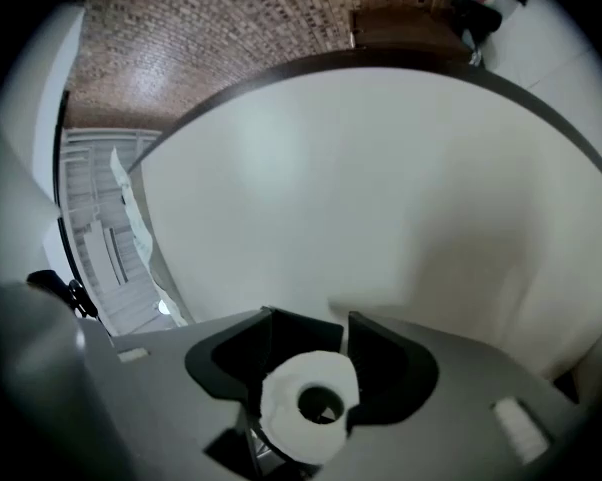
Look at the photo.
Operator: What is the depth value of pixel (234, 185)?
(1) 13.0 cm
(2) 28.5 cm
Robot: 1
Operator: Find the distance between pixel (277, 301) and pixel (234, 185).
(1) 24.5 cm
(2) 13.1 cm
(3) 45.8 cm
(4) 7.0 cm
Robot: 2
Operator: how about pixel (277, 301), is it farther than 41 cm from the camera
(1) Yes
(2) No
Robot: 2
Operator: Compute the depth of pixel (293, 312) in camera coordinates.
(1) 30.3 cm
(2) 16.3 cm
Robot: 2
Operator: What's the z-distance of pixel (420, 283) from the camera?
(1) 18.7 cm
(2) 9.4 cm
(3) 4.8 cm
Robot: 2
